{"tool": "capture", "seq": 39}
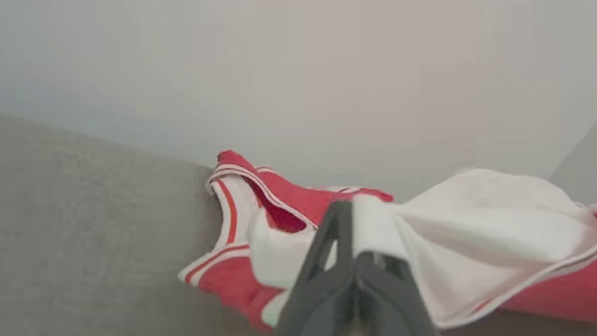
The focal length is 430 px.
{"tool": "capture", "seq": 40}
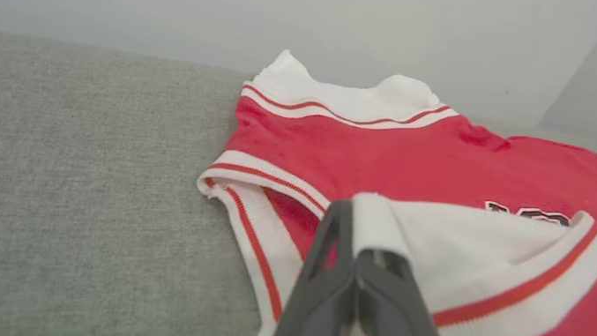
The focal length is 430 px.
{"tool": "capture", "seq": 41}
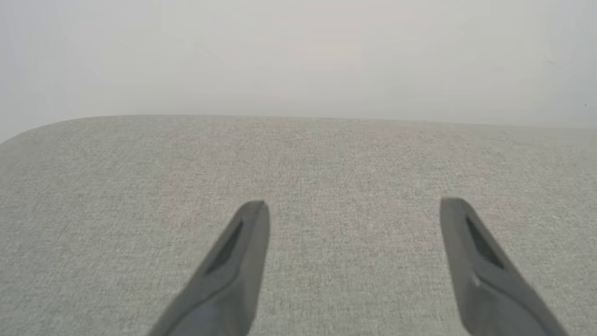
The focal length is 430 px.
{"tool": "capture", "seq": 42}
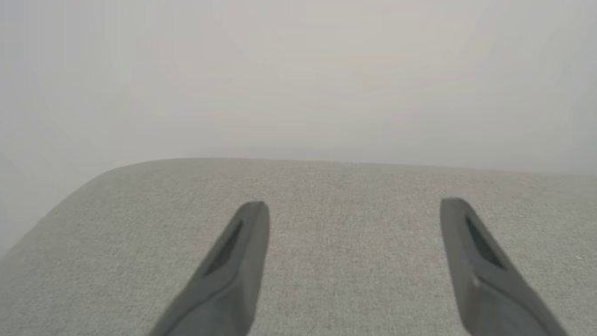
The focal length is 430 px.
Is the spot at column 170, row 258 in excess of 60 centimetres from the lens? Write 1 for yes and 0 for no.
0
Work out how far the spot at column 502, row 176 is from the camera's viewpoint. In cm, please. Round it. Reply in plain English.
Its depth is about 44 centimetres.
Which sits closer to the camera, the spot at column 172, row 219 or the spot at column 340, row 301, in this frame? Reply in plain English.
The spot at column 340, row 301 is closer to the camera.
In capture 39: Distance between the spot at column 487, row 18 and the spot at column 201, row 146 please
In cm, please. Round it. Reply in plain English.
About 37 centimetres apart.
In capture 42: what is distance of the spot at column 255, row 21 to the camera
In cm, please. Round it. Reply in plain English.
That's 60 centimetres.
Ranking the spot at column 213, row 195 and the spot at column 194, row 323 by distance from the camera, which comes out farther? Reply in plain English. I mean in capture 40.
Looks like the spot at column 213, row 195.
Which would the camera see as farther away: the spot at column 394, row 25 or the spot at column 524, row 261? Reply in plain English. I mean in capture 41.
That would be the spot at column 394, row 25.
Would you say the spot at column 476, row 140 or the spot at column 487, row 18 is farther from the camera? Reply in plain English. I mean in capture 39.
The spot at column 476, row 140 is further.
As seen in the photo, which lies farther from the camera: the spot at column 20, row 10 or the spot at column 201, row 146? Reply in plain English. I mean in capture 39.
The more distant is the spot at column 201, row 146.
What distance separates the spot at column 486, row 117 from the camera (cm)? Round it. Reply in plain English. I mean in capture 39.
Roughly 55 centimetres.
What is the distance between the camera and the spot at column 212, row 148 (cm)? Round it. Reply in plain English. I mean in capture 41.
It's about 38 centimetres away.
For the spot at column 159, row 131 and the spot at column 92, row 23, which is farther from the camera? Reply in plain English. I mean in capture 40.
I'd go with the spot at column 92, row 23.
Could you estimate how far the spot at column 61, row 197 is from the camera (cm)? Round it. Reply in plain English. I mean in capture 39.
29 centimetres, roughly.
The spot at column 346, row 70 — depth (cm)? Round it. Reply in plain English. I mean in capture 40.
It's about 53 centimetres away.
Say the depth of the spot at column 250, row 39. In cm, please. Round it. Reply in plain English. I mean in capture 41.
58 centimetres or so.
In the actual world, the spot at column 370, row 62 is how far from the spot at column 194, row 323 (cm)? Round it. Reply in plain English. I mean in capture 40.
~43 centimetres
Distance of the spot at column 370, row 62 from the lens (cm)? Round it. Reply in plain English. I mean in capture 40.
Close to 53 centimetres.
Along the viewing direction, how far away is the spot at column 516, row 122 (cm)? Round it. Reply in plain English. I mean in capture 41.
63 centimetres from the camera.
